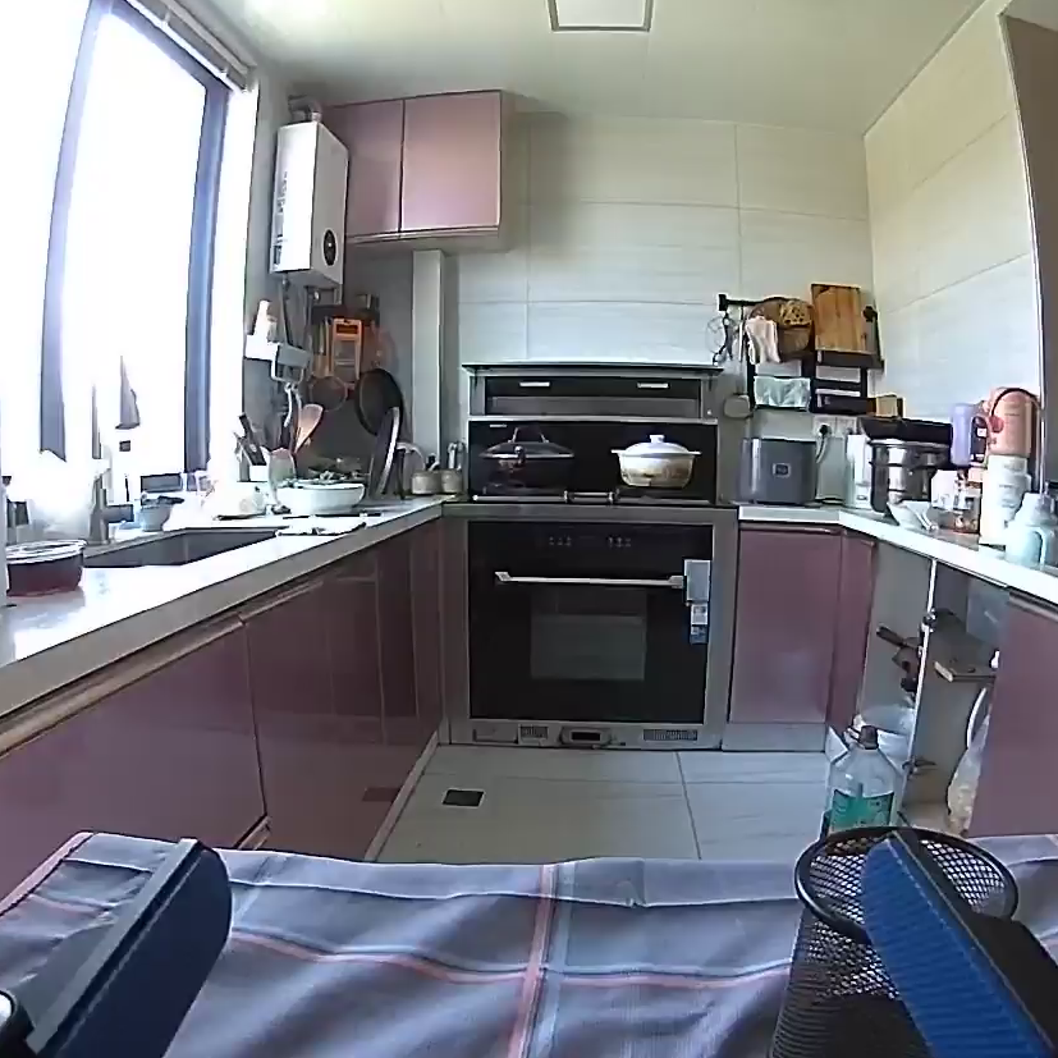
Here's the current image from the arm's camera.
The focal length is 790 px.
From which side should air be blown at the bottle at x=861, y=777 to move it toward the photo's middle, left or right?
Answer:
right
Which vertical edge of the picture, left or right, is furthest from the bottle at x=861, y=777?
Answer:
left
